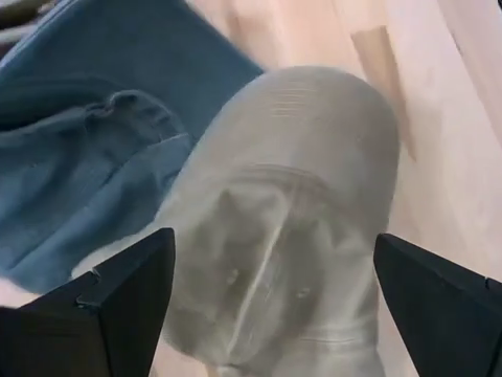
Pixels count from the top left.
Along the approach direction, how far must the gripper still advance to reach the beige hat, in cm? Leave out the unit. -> 7
